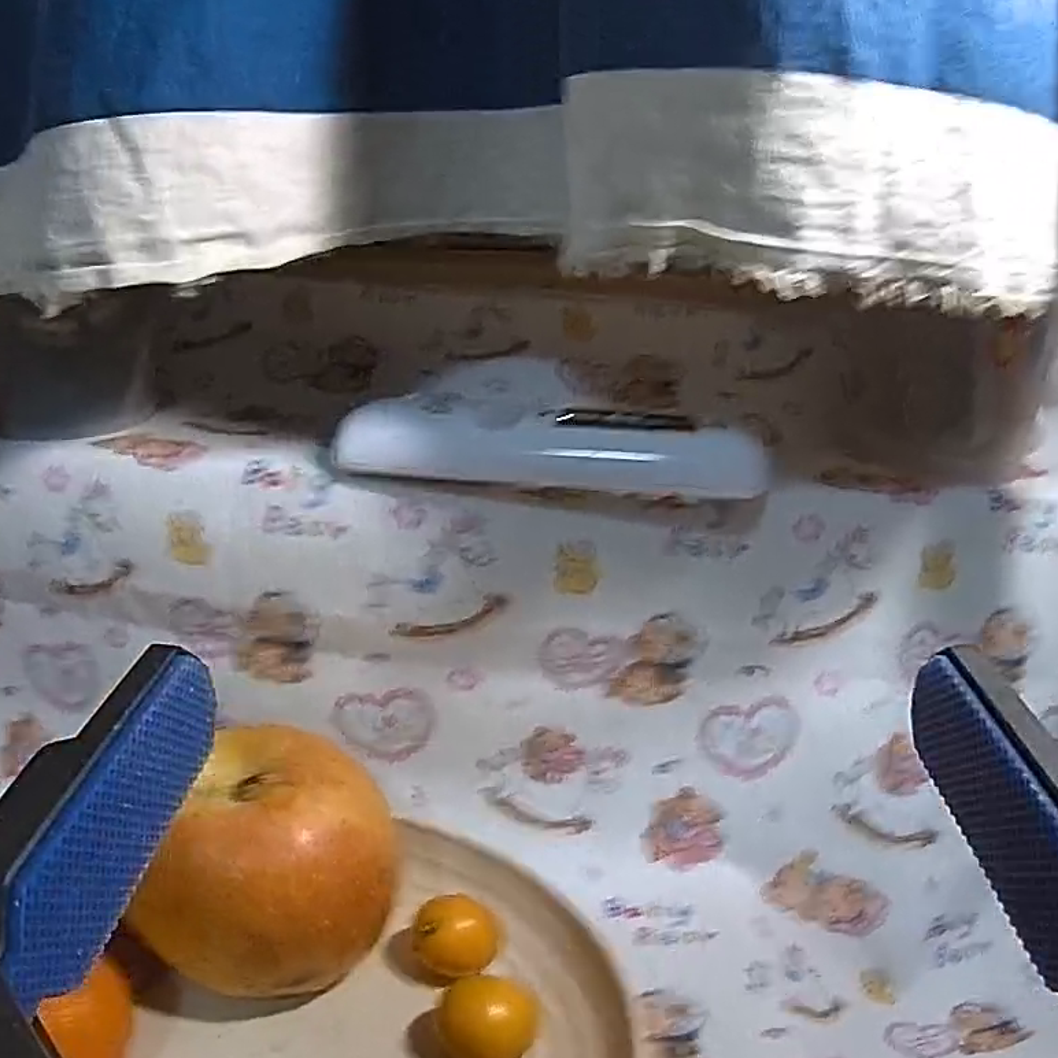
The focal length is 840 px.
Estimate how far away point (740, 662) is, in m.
0.282
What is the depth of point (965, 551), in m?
0.279
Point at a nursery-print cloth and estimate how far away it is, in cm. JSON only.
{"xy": [705, 688], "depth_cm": 28.4}
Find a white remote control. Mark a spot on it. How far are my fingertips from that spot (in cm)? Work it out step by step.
Where the fingertips would meet: pixel (574, 637), depth ≈ 12.9 cm
White remote control: pixel (554, 452), depth ≈ 25.7 cm
Ahead = object depth - fingertip depth = 25.7 - 12.9 = 12.8 cm
Right of the fingertips ≈ -0.5 cm
Down from the fingertips ≈ -2.2 cm
Straight-line distance = √(ahead² + right² + down²) = √(12.8² + (-0.5)² + (-2.2)²) = 13.0 cm
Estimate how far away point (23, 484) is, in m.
0.257
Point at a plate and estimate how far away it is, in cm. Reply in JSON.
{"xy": [568, 977], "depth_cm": 20.6}
